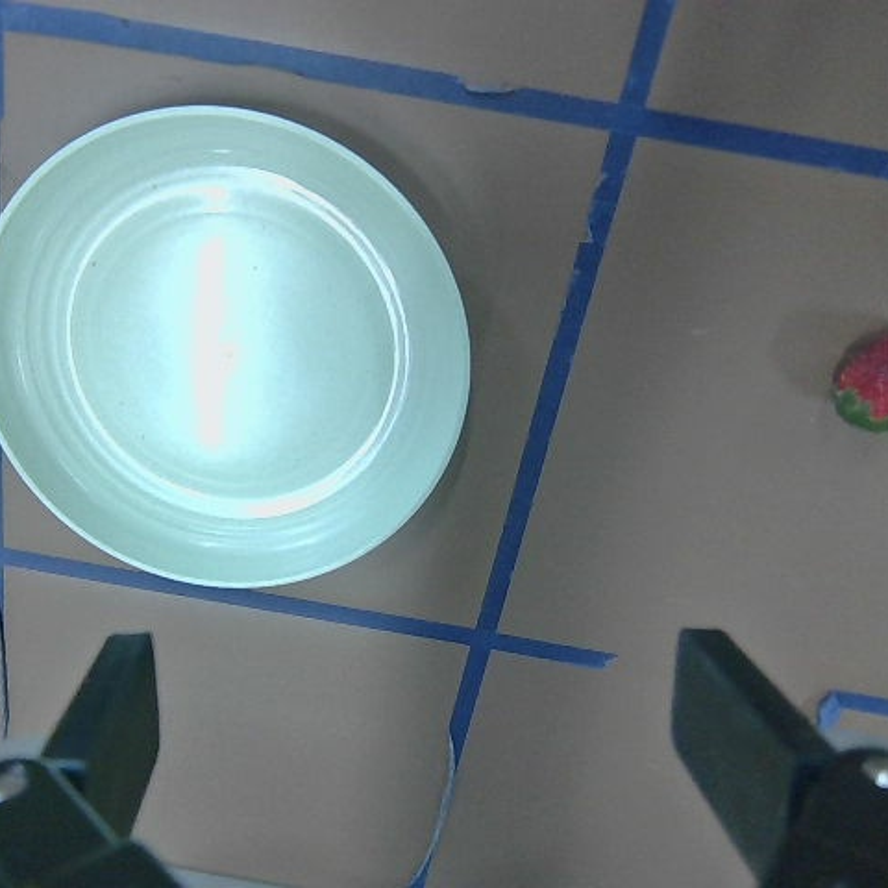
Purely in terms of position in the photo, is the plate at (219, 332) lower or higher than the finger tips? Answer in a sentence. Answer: In the photo, the plate at (219, 332) appears higher than the finger tips.
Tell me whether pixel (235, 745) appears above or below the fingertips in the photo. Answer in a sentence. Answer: In the photo, pixel (235, 745) is below the fingertips.
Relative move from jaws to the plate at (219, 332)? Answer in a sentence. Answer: In the end effector's own frame, reaching the plate at (219, 332) takes a move of 2.8in to the left, 1.6in up and 8.2in forward.
